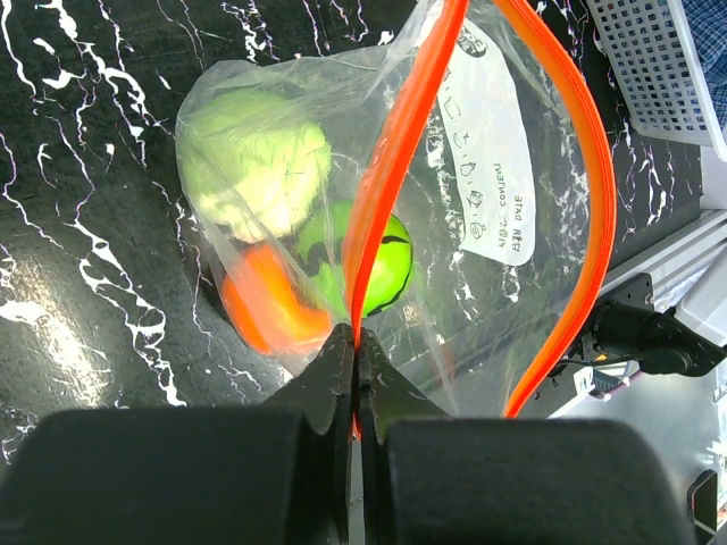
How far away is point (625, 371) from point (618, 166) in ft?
0.898

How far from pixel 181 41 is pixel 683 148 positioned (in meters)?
0.628

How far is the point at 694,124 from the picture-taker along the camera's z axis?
45.5 cm

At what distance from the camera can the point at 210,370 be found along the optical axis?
35.0 cm

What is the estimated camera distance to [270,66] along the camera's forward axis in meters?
0.335

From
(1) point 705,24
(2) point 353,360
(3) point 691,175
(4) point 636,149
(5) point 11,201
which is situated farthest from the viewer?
(3) point 691,175

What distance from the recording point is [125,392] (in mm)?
323

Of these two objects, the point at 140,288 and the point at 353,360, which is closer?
the point at 353,360

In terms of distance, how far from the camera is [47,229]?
11.32 inches

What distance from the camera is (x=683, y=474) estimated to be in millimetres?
716

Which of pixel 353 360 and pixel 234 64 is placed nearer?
pixel 353 360

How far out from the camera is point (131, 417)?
0.035 meters

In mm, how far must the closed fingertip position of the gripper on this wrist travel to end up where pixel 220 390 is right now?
247

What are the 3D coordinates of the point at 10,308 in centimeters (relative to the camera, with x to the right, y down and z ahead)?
(-23.1, 2.1, 28.5)

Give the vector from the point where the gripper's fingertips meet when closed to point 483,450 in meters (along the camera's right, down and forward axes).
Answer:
(0.011, -0.006, -0.115)

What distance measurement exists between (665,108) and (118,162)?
1.740ft

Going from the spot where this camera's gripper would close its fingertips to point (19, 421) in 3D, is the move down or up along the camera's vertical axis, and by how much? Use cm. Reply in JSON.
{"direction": "down", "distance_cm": 7.9}

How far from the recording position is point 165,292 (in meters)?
0.326

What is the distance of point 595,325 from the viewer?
53.4 centimetres

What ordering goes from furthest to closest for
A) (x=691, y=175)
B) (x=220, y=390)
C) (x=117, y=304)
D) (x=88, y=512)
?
(x=691, y=175) > (x=220, y=390) > (x=117, y=304) > (x=88, y=512)

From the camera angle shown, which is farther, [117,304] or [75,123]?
[117,304]

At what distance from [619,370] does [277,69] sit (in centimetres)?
55.7

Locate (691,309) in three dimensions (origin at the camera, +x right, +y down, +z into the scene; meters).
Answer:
(0.314, 0.032, 0.422)

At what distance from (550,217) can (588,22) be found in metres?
0.214

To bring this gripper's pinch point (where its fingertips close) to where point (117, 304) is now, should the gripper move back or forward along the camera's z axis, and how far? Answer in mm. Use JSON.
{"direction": "forward", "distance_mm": 163}

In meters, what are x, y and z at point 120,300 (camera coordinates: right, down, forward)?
(-0.174, 0.017, 0.313)
